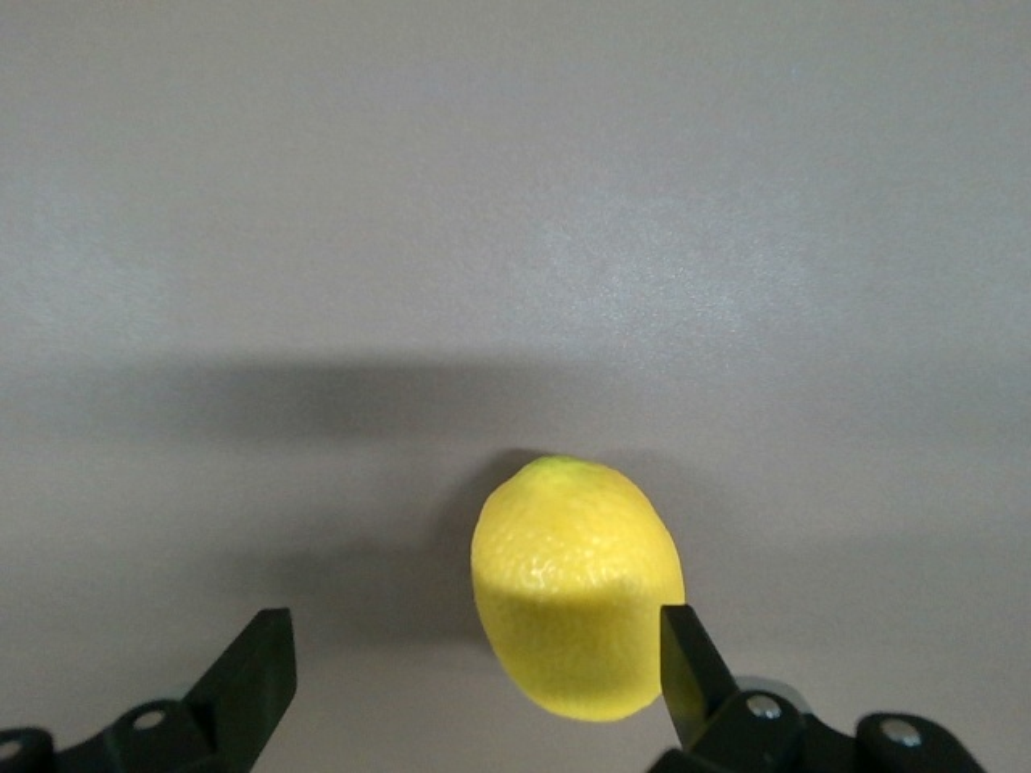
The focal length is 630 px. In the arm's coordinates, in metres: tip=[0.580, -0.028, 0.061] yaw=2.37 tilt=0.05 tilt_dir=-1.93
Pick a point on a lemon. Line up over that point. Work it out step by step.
Lemon: pixel (577, 606)
Where the gripper would land: (483, 586)
Error right in the picture ≈ 0.026 m
Error up in the picture ≈ -0.001 m
Picture right, in the arm's axes = (cos(yaw), sin(yaw)) = (cos(2.37), sin(2.37)) = (-0.717, 0.697)
Picture up, in the arm's axes = (-sin(yaw), cos(yaw)) = (-0.697, -0.717)
Move = error right × picture right + error up × picture up = 0.026 × (-0.717, 0.697) + (-0.001) × (-0.697, -0.717) = (-0.018, 0.019) m
New position = tip + move = (0.580, -0.028) + (-0.018, 0.019) = (0.562, -0.009) m
Distance to move = √((-0.018)² + 0.019²) = 0.026 m
Lined up before the move (within 0.02 m)? 0.026 ≥ 0.02, so no
